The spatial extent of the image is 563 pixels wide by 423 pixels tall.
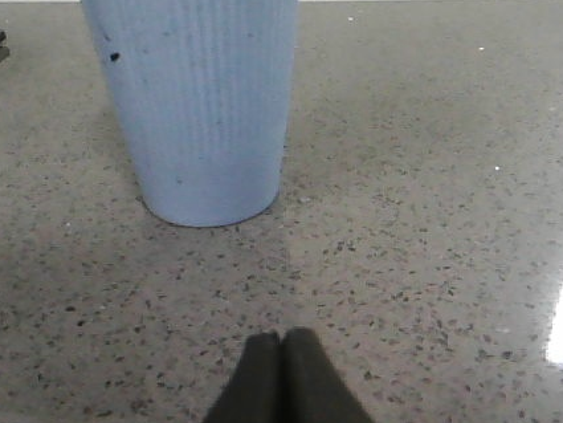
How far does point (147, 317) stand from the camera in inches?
8.30

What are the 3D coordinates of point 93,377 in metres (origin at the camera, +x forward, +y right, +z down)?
(0.190, -0.054, 0.048)

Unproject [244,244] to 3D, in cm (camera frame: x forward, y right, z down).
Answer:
(24.3, -1.4, 1.2)

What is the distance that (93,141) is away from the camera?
323mm

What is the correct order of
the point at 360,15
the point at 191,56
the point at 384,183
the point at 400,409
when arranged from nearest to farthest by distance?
the point at 400,409, the point at 191,56, the point at 384,183, the point at 360,15

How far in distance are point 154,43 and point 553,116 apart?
22.1 cm

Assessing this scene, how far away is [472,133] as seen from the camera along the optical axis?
0.32m

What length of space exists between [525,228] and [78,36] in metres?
0.35

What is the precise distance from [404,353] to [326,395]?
4.52 inches

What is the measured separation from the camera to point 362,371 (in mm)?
189

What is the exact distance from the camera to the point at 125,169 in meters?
0.30

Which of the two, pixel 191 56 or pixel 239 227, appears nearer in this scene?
pixel 191 56

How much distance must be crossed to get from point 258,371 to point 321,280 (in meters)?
0.13

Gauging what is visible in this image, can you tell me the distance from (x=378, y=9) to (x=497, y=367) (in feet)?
1.20

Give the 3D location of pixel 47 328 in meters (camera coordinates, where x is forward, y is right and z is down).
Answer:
(0.208, -0.074, 0.037)

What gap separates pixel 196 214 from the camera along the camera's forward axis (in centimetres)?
24.9

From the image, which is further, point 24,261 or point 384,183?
point 384,183

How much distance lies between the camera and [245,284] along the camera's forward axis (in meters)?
0.22

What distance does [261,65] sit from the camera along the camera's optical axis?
0.717 feet

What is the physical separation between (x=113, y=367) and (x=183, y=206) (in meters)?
0.07

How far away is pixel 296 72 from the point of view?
40.1 cm

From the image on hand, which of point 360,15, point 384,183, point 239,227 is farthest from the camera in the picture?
point 360,15

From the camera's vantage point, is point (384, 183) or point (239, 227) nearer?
point (239, 227)
